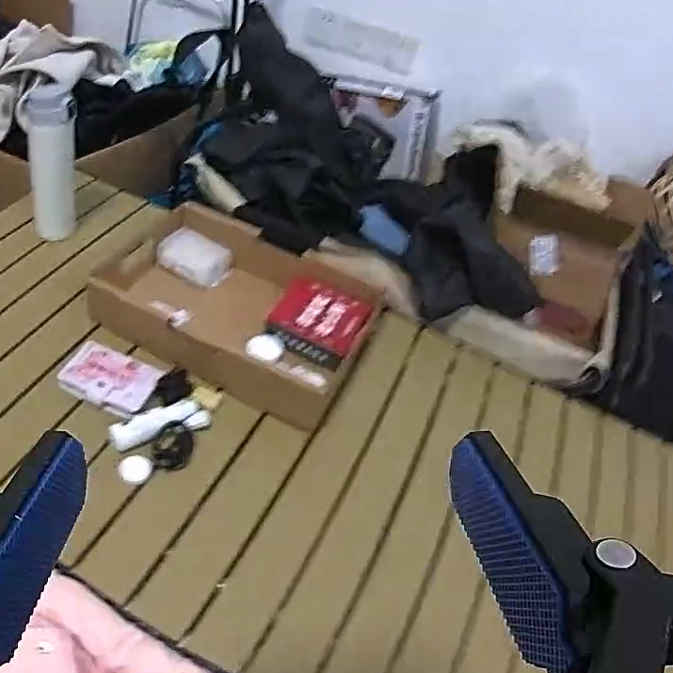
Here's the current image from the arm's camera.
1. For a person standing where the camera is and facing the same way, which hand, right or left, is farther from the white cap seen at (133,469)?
Right.
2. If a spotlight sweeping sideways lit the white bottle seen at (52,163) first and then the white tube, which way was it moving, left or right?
Right.
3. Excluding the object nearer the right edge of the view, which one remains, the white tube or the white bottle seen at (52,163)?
The white bottle.
